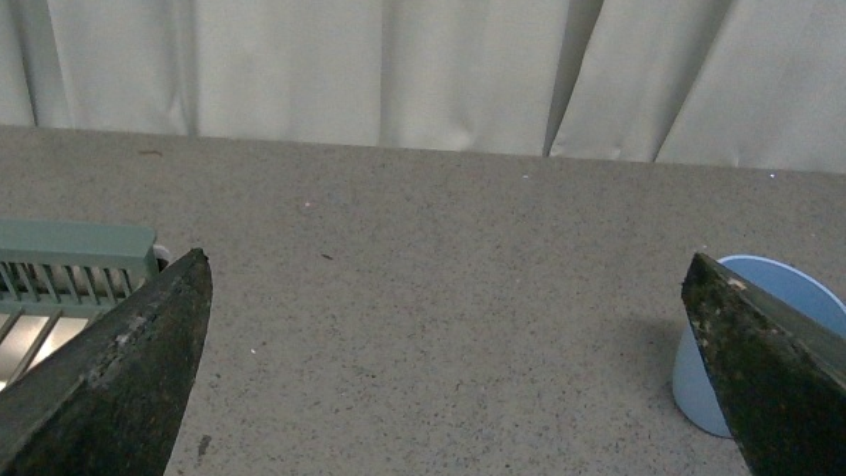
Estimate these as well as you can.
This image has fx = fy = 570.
Q: How far apart sideways are the gripper tips and the cup at (784, 282), and in what direction? (Unit: millimetres) No need to be exact.
A: 240 millimeters right
Q: Given the gripper's current pointing direction, how far ahead of the fingertips is the cup at (784, 282)? (Unit: millimetres) No need to be exact.
A: approximately 193 millimeters
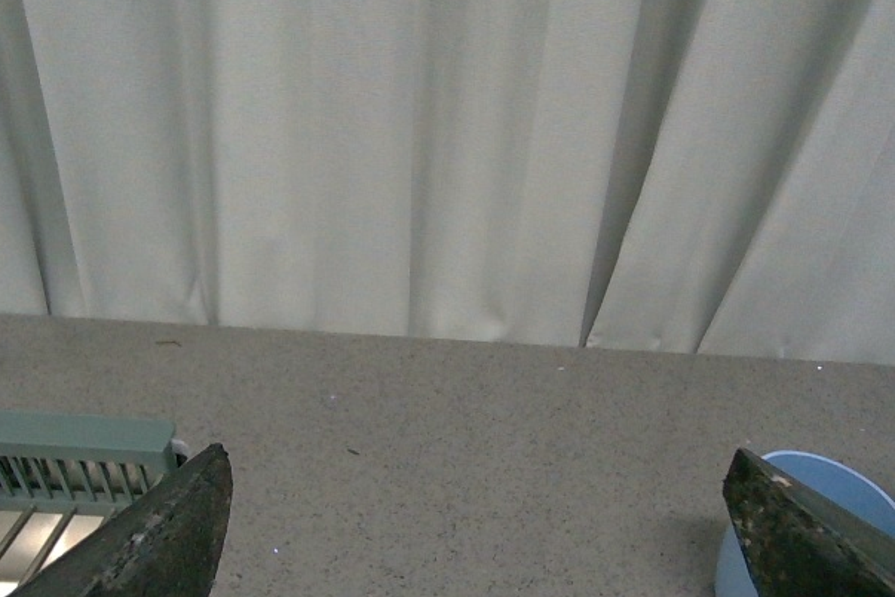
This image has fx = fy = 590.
Q: How far apart sideways are the gripper tips and the cup, and in what direction? (Unit: millimetres) No need to be exact.
A: 239 millimeters right
Q: Given the gripper's current pointing direction, how far ahead of the fingertips is the cup? (Unit: millimetres) No need to be exact.
A: approximately 195 millimeters
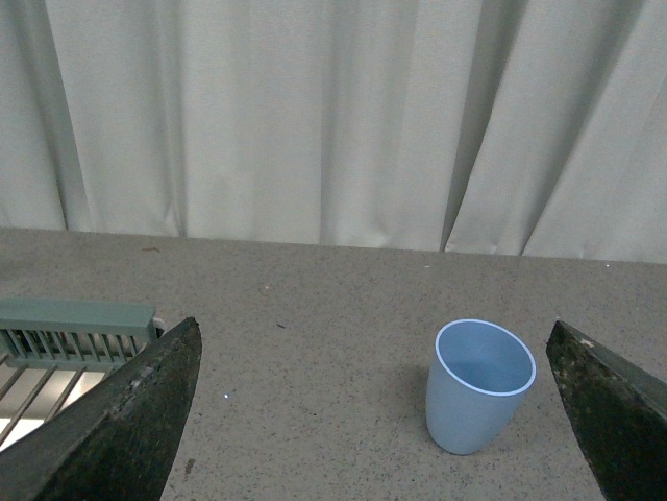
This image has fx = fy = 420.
Q: How far apart sideways are the gripper tips and the cup, and in what direction? (Unit: millimetres) No need to be exact.
A: 127 millimeters right
Q: Given the gripper's current pointing direction, how far ahead of the fingertips is the cup? (Unit: millimetres) No need to be exact.
A: approximately 197 millimeters
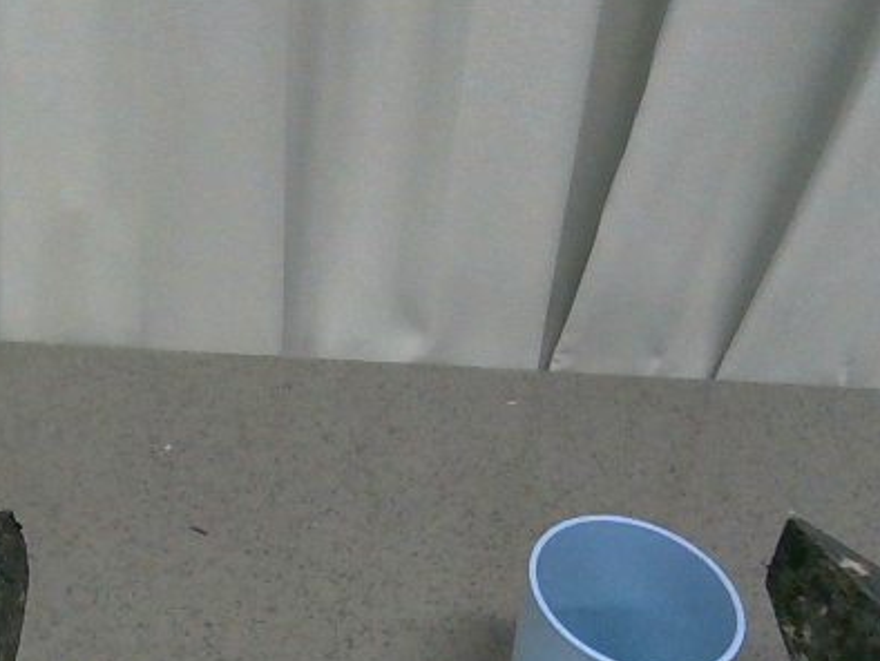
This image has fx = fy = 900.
Q: How far apart sideways are the gripper tips and the cup, and in what direction? (Unit: millimetres) No need to be exact.
A: 127 millimeters right
Q: Given the gripper's current pointing direction, how far ahead of the fingertips is the cup? (Unit: millimetres) No need to be exact.
A: approximately 196 millimeters
